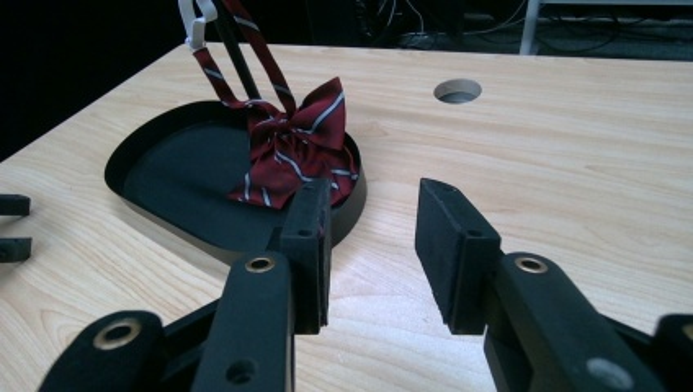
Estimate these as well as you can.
So which is further, the point at x=308, y=28 or the point at x=116, y=262?
the point at x=308, y=28
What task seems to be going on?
Handling a striped bow tie, perhaps hanging it up or taking it down
Quick one: depth of the black oval tray seen at x=180, y=170 in mm?
386 millimetres
What's the z-distance of the point at x=648, y=36 from the camera in mm?
1520 millimetres
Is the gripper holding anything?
No, it's empty.
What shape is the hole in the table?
The hole in the table is round.
